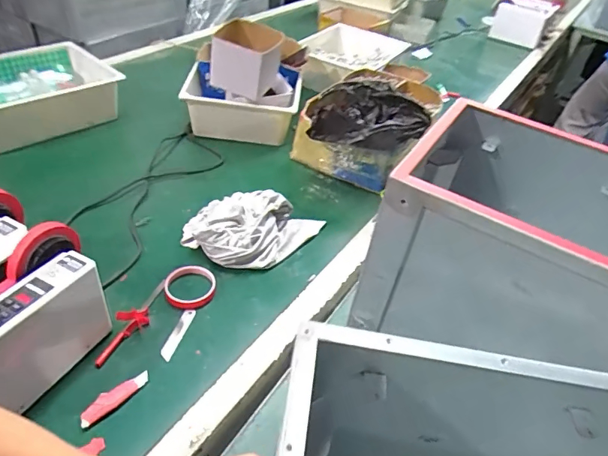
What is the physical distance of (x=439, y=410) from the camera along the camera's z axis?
0.44 metres

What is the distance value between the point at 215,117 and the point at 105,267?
47.4 cm

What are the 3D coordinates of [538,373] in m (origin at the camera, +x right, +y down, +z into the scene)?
(0.192, 0.119, 0.375)

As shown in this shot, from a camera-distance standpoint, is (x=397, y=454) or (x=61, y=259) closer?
(x=397, y=454)

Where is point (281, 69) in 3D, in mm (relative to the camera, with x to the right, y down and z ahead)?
(-55, -397, 1147)

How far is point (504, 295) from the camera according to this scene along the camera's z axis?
581mm

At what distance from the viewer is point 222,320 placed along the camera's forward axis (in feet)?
2.47

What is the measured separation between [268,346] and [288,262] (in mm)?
190

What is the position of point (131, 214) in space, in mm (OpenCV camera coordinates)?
(-341, -26, 906)

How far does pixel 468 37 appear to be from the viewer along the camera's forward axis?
2262mm

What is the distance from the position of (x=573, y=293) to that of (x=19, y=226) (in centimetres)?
73.7

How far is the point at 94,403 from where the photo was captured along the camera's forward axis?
1.996 ft

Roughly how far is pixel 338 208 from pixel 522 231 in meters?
0.52

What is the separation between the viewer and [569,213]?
765 mm

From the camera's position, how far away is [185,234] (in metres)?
0.86

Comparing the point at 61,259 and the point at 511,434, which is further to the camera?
the point at 61,259

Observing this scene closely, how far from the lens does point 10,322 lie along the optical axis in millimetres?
537

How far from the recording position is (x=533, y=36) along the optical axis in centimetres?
220.5

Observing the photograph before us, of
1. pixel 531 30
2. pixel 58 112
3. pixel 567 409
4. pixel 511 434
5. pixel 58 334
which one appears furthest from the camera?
pixel 531 30

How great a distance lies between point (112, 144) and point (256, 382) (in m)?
0.72

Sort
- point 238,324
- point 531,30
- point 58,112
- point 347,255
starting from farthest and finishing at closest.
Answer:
point 531,30
point 58,112
point 347,255
point 238,324

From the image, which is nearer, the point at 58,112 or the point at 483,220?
the point at 483,220

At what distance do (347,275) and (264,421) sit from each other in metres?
0.31
